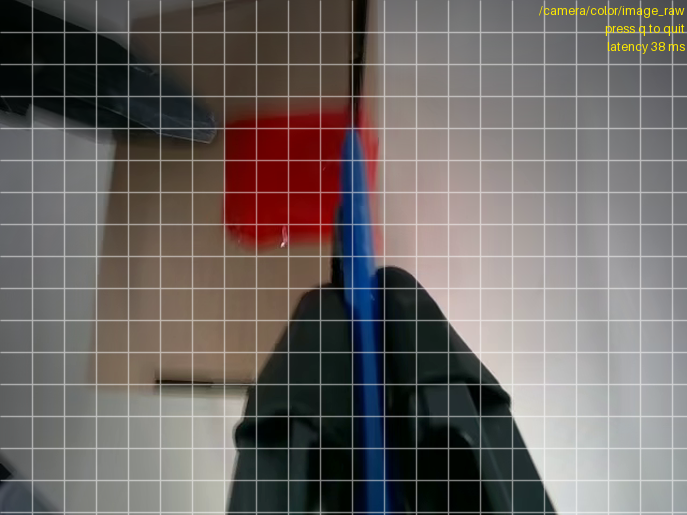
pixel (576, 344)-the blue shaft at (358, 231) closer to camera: the blue shaft at (358, 231)
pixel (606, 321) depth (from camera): 159 mm
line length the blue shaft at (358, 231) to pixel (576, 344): 120 mm
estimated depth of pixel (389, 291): 76 mm
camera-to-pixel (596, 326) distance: 159 mm
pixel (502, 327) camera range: 168 mm
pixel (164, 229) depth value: 133 mm
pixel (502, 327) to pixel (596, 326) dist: 33 mm
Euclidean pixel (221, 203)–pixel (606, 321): 146 mm
